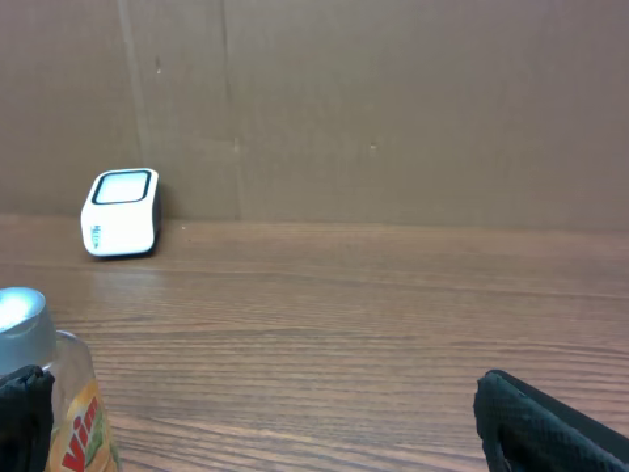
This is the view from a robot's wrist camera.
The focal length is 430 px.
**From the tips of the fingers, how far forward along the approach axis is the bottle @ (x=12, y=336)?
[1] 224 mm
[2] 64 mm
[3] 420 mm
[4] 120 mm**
[2] 64 mm

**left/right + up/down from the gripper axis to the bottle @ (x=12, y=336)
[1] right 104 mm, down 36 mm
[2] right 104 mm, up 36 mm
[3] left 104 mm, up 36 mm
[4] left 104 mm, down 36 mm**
[4] left 104 mm, down 36 mm

